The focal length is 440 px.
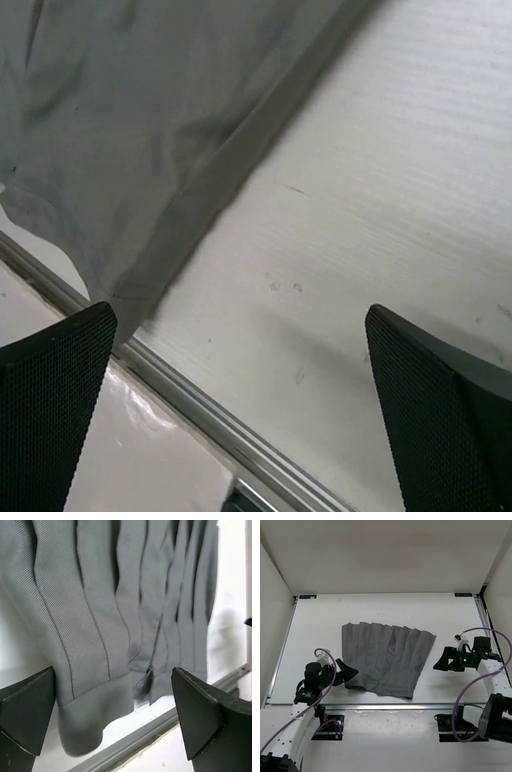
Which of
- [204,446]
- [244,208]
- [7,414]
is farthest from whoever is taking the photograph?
[204,446]

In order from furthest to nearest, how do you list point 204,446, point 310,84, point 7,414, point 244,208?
point 204,446
point 244,208
point 310,84
point 7,414

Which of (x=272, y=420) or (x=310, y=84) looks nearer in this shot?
(x=310, y=84)

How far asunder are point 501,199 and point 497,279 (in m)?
0.03

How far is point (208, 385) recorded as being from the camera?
0.966ft

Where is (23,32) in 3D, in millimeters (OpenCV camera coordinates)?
(-160, -154, 300)

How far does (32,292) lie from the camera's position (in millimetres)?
412

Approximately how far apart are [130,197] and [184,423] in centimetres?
16.6

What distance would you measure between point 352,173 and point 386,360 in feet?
0.34

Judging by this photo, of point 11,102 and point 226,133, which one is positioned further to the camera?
point 11,102

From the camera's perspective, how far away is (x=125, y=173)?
26.8 centimetres

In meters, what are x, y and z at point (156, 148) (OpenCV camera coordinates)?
(-0.056, -0.061, 0.249)

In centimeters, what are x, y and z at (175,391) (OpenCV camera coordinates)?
(-6.0, 10.1, 32.2)

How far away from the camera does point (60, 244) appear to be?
343mm

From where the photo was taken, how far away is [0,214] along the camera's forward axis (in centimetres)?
43.1

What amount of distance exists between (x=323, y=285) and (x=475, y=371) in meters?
0.14

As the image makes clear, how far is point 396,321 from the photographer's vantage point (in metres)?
0.12

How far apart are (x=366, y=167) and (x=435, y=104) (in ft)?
0.13

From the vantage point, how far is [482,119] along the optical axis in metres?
0.17

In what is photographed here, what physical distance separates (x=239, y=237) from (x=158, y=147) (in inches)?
2.70

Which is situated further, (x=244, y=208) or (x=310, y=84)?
(x=244, y=208)

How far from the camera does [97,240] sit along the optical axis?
0.30 meters

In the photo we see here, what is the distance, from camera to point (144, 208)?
0.879 ft
